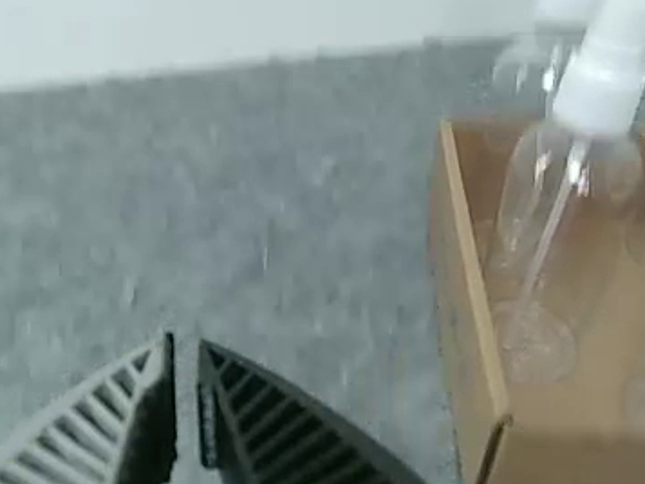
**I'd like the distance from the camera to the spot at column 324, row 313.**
0.329 m

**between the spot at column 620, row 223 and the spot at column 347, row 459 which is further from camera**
the spot at column 620, row 223

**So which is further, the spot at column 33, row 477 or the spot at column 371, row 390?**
the spot at column 371, row 390

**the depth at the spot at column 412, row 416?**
0.304 m

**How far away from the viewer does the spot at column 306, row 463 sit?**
0.097 m

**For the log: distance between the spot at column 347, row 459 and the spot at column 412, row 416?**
0.212 m

